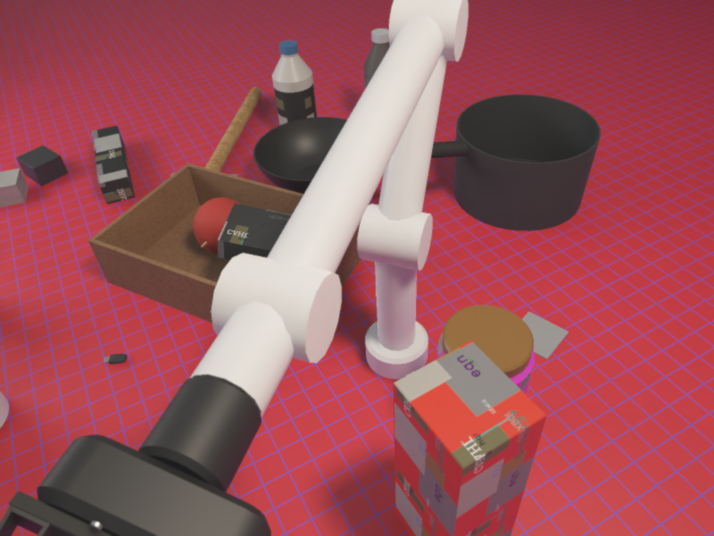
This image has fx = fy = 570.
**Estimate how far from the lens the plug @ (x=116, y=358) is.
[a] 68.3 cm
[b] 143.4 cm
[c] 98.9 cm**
[a]

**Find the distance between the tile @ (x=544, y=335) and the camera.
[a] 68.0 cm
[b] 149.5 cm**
[a]

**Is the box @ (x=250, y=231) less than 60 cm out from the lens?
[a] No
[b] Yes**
[a]

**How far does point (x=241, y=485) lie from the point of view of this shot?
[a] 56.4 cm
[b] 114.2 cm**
[a]

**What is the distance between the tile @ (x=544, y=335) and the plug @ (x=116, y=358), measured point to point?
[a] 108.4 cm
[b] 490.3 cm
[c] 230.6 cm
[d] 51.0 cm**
[d]

